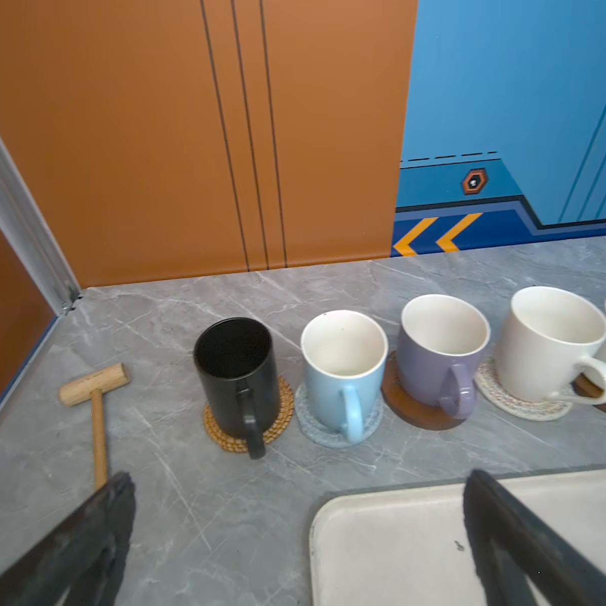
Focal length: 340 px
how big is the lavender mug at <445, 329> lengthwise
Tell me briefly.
I'd put the lavender mug at <445, 329> at 0.117 m.
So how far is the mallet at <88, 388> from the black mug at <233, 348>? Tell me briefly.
I get 0.192 m.
